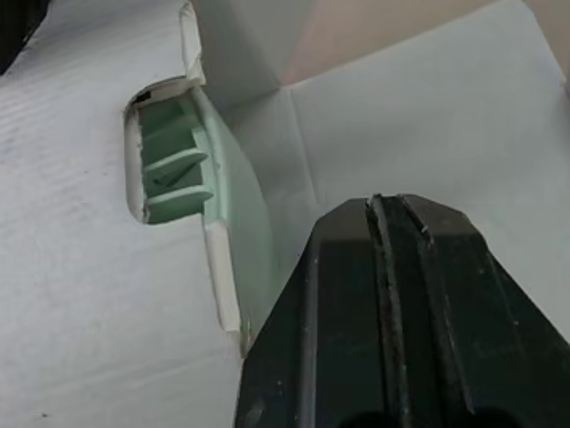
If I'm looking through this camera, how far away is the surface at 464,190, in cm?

16.1 centimetres

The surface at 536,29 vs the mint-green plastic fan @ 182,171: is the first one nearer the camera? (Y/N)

N

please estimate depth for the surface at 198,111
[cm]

10.6 centimetres

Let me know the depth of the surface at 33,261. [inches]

3.9 inches

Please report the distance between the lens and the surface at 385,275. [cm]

6.8 centimetres

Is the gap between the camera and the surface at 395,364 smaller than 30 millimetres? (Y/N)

N

